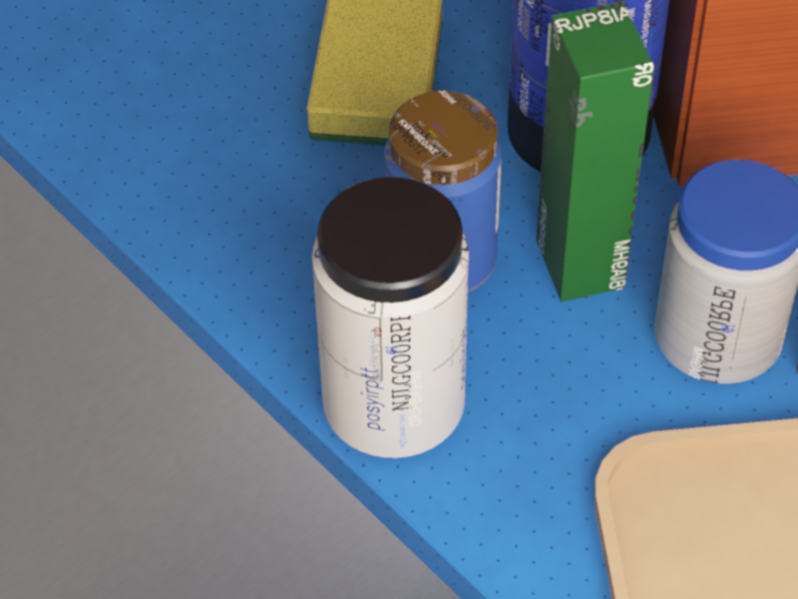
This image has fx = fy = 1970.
200cm — is pixel (776, 297) closer than that to the camera? Write 1 for yes and 0 for no. -> 1
From the camera, how far is the jar seen at (729, 272)? -> 101.0cm.
What's the depth of the box seen at (592, 149) in this frame? -> 102.3cm.
What is the depth value of the sponge seen at (371, 66)? -> 120.0cm.
Guess how far pixel (213, 470) is from the lens. -> 214.5cm.
